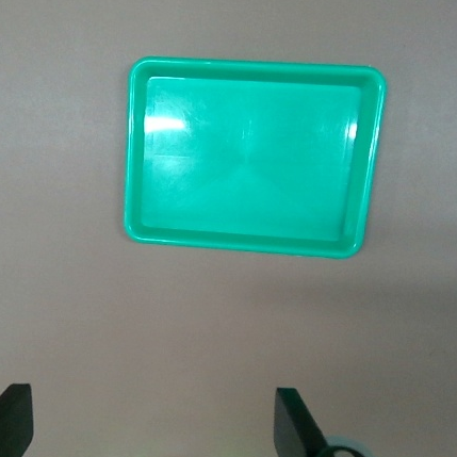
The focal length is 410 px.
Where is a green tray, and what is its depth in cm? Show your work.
Pixel: (251, 154)
Edge pixels: (127, 152), (374, 163)
Size in pixels = √((374 - 127)² + (163 - 152)²) = 247 px
Real size ≈ 33.7 cm
Depth = focal length · real size / size in pixels = 410 · 33.7 / 247 = 55.9 cm
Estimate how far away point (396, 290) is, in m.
0.606
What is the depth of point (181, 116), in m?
0.580
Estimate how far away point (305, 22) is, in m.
0.542
